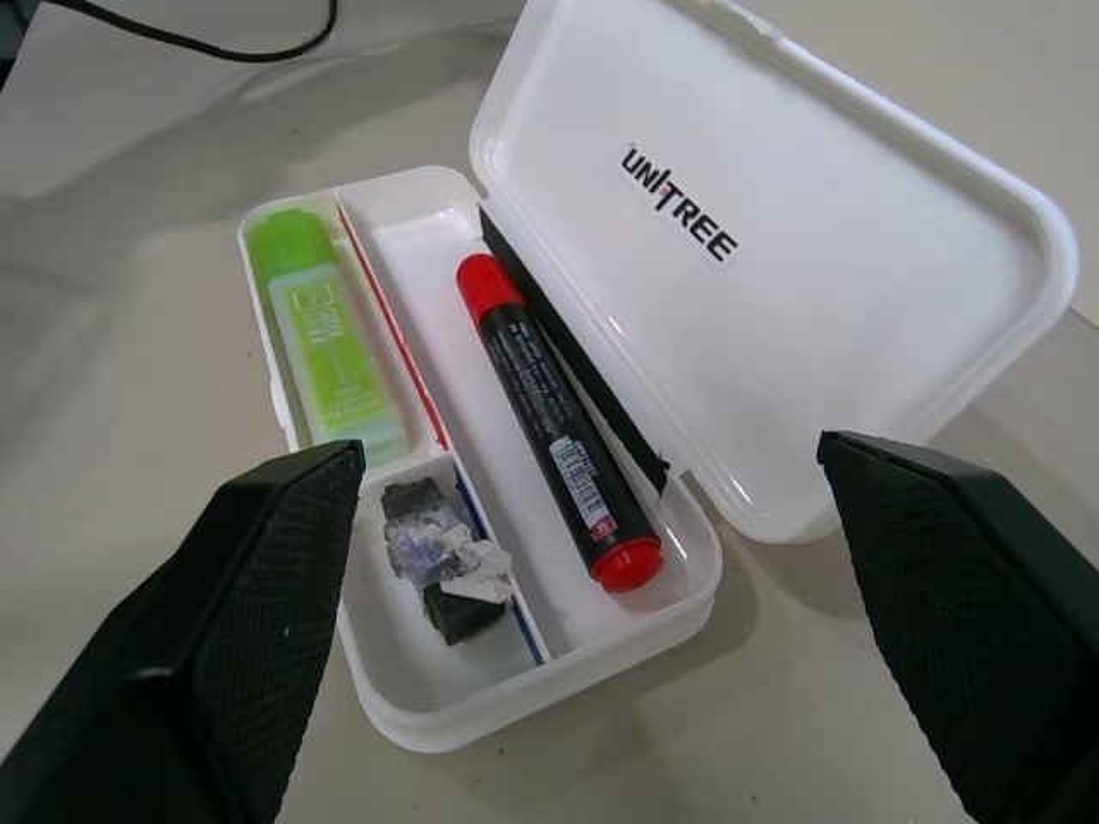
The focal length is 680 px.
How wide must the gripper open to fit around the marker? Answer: ~1.8 cm
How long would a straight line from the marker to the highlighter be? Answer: ~7.6 cm
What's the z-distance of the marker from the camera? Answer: ~19.0 cm
